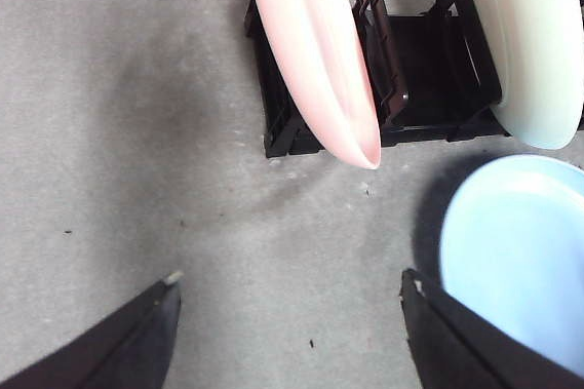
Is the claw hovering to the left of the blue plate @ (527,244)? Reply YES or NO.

YES

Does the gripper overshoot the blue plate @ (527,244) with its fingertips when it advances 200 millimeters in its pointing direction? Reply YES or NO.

NO

